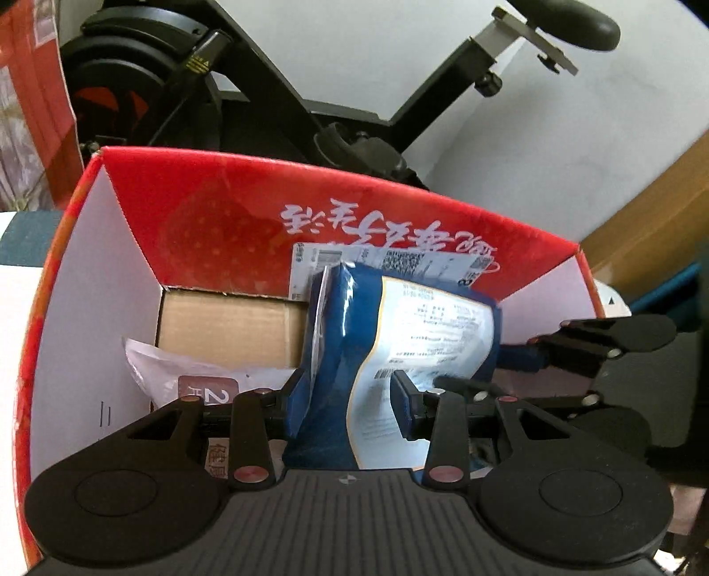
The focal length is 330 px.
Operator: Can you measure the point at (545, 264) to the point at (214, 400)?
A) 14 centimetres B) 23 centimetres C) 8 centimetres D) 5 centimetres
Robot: B
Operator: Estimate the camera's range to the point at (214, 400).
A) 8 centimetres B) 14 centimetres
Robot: B
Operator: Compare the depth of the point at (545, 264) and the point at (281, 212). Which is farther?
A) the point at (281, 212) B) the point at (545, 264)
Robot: B
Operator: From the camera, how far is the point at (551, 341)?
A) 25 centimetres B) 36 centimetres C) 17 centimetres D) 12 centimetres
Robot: C
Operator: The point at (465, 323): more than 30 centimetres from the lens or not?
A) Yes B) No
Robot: B
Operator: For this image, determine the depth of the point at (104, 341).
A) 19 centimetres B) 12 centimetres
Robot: B
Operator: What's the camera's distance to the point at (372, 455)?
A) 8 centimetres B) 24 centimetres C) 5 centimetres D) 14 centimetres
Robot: D
